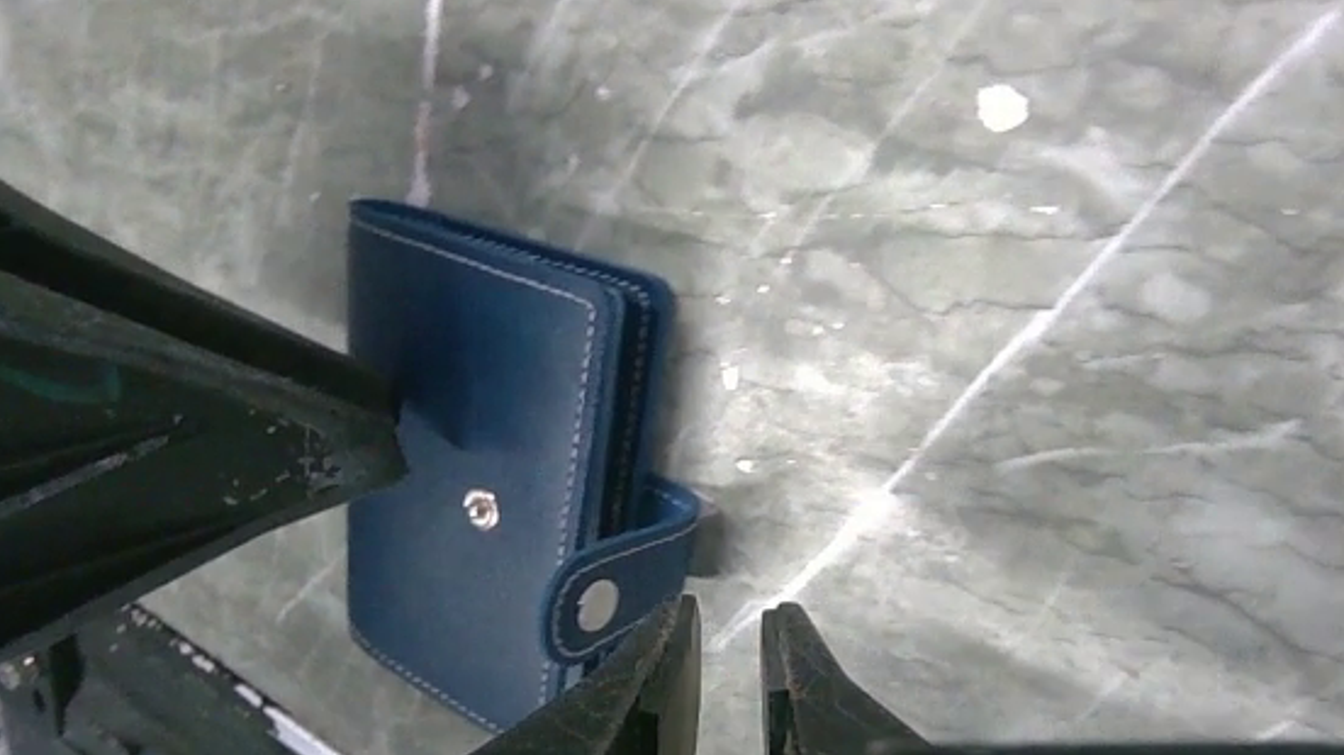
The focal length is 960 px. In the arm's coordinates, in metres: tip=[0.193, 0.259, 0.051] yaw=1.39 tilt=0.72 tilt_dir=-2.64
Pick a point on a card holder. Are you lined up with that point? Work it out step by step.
Card holder: at (532, 537)
Where the gripper would land if lowered straight down: (856, 524)
Error right in the image ~ -0.059 m
Error up in the image ~ -0.005 m
Image right, in the arm's axes = (cos(yaw), sin(yaw)) = (cos(1.39), sin(1.39)) = (0.180, 0.984)
Image up, in the arm's axes = (-sin(yaw), cos(yaw)) = (-0.984, 0.180)
Move = error right * image right + error up * image up = -0.059 * (0.180, 0.984) + (-0.005) * (-0.984, 0.180) = (-0.006, -0.059) m
Goal = tip + move = (0.193, 0.259) + (-0.006, -0.059) = (0.187, 0.200) m
Length of the move = sqrt((-0.006)**2 + (-0.059)**2) = 0.059 m
Lined up (within 0.02 m)? 0.059 >= 0.02, so no
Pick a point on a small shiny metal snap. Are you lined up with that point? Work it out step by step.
Small shiny metal snap: at (483, 507)
Where the gripper would land if lowered straight down: (856, 524)
Error right in the image ~ -0.072 m
Error up in the image ~ -0.001 m
Image right, in the arm's axes = (cos(yaw), sin(yaw)) = (cos(1.39), sin(1.39)) = (0.180, 0.984)
Image up, in the arm's axes = (-sin(yaw), cos(yaw)) = (-0.984, 0.180)
Move = error right * image right + error up * image up = -0.072 * (0.180, 0.984) + (-0.001) * (-0.984, 0.180) = (-0.012, -0.071) m
Goal = tip + move = (0.193, 0.259) + (-0.012, -0.071) = (0.181, 0.188) m
Length of the move = sqrt((-0.012)**2 + (-0.071)**2) = 0.072 m
Lined up (within 0.02 m)? 0.072 >= 0.02, so no
